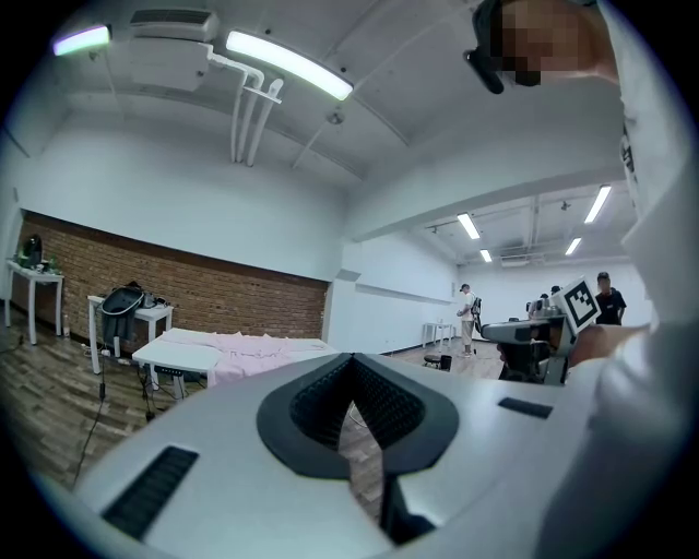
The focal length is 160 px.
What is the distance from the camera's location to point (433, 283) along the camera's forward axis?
479.6cm

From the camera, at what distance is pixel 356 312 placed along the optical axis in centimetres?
307.9

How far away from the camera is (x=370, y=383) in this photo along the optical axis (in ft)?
0.25

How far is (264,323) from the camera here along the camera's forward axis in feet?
6.77

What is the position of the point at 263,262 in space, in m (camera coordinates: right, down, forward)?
(-1.123, -0.157, 2.001)

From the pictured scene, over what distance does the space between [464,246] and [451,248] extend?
1.464 ft

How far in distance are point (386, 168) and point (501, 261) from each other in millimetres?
5233

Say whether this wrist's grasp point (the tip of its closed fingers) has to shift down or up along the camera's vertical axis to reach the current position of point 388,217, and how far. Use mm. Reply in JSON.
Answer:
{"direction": "up", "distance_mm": 790}

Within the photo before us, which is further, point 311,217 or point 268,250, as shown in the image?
point 311,217

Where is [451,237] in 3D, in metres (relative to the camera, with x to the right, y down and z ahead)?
(2.827, -1.041, 4.135)

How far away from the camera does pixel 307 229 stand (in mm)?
2405

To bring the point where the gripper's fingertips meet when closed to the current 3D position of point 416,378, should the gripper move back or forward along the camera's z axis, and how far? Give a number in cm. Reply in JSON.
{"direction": "back", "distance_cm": 4.6}

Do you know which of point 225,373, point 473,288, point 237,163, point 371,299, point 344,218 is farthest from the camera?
point 473,288

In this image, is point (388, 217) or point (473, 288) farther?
point (473, 288)

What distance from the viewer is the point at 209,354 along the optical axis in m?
0.67

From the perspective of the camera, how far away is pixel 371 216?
230.0 cm

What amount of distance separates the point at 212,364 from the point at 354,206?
2710 millimetres

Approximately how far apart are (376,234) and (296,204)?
1273 millimetres

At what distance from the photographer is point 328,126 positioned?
5.698 ft

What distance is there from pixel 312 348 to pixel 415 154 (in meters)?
2.48

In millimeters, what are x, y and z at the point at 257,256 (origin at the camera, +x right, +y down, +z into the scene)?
(-1193, -240, 1950)

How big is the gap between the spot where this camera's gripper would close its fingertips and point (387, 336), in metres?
3.81

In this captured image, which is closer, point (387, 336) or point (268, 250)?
point (268, 250)

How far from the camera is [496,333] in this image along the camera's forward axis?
0.652ft

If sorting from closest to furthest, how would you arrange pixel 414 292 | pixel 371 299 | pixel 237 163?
pixel 237 163, pixel 371 299, pixel 414 292

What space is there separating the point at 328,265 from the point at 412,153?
2.03 meters

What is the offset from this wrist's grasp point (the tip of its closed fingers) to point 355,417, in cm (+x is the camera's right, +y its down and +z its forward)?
(4.4, 137.5, 123.2)
